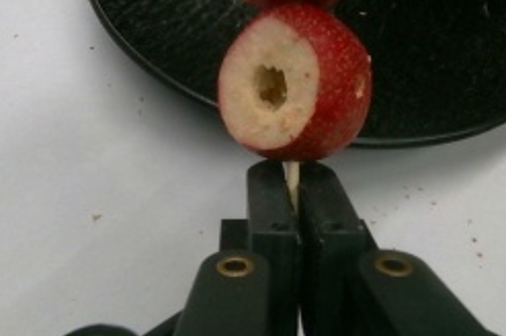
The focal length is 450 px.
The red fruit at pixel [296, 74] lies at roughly eight centimetres from the camera.
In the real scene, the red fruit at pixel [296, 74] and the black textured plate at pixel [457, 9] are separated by fifteen centimetres, point to point.
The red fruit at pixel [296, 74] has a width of three centimetres.
